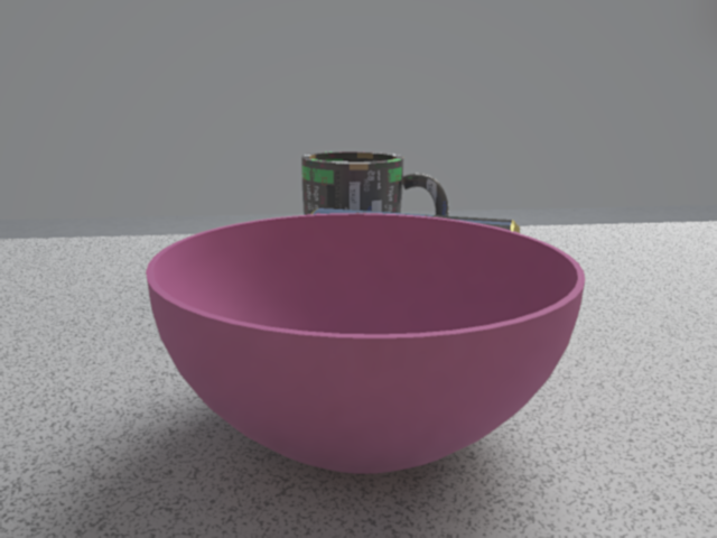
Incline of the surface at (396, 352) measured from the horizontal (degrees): 87
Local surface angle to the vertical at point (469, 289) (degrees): 24
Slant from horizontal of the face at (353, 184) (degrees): 89
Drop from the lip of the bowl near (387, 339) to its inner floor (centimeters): 7.1
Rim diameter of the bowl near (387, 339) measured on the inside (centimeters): 15.7
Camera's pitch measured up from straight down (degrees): 73
